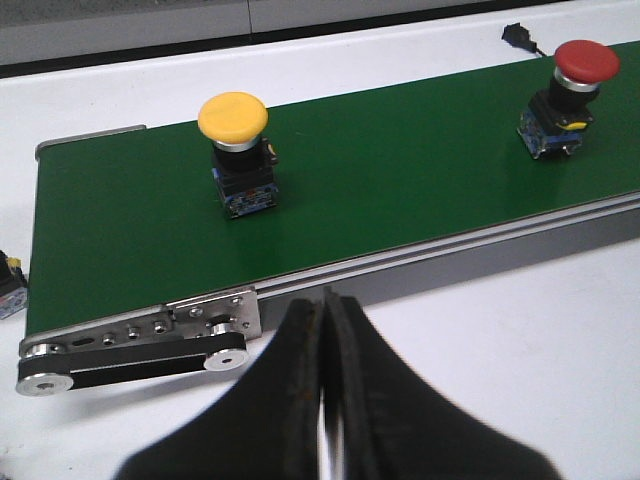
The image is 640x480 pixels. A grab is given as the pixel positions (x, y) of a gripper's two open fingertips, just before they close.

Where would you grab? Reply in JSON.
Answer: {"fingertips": [[524, 78], [616, 111]]}

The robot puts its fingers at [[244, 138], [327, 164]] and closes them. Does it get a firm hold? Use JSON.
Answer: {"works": false, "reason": "finger_hits_object"}

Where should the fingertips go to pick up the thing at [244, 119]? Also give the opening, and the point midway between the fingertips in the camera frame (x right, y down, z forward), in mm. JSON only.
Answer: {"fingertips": [[187, 157], [288, 142]], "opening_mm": 59, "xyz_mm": [-48, -40, 289]}

